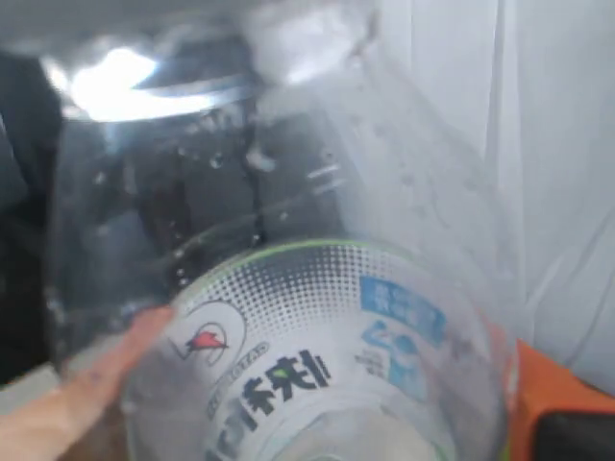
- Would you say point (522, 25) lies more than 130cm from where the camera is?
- No
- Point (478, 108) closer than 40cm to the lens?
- No
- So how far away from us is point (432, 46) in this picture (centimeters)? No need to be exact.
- 61cm
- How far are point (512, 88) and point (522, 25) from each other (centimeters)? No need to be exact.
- 7cm
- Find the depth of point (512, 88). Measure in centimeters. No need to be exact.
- 56cm
